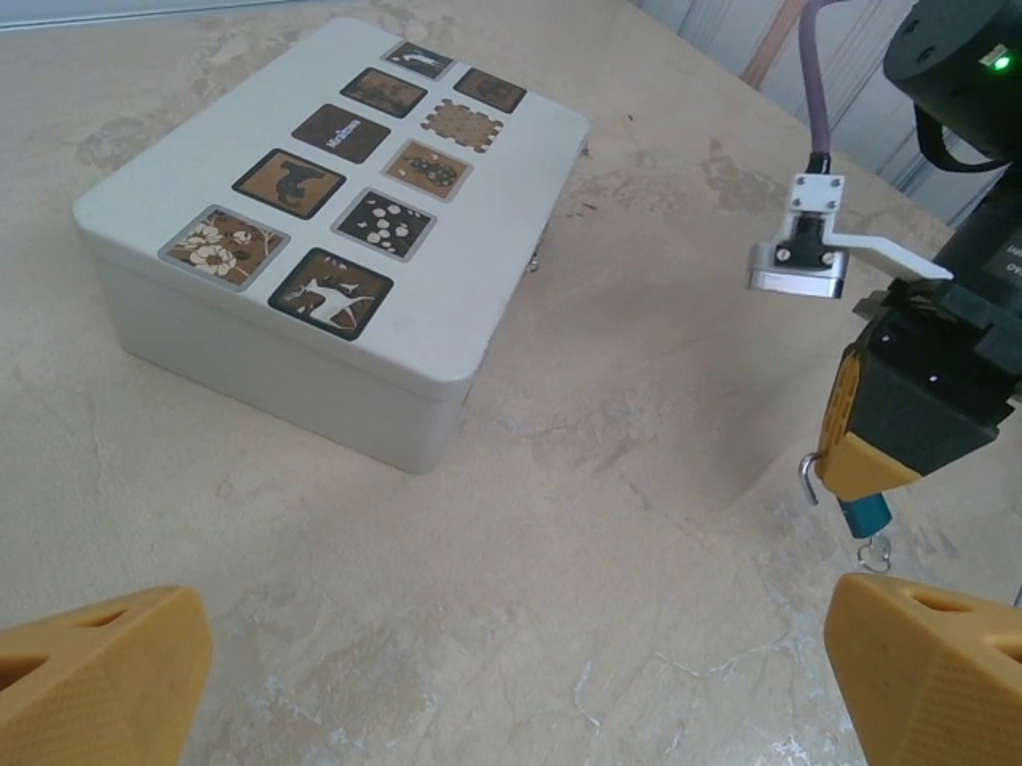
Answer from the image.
How much is the width of the white box? Tell me briefly.
Just about 17.4 cm.

Guess how far the white box is from the lens. Answer in a sentence.
It's roughly 24.7 cm from the lens.

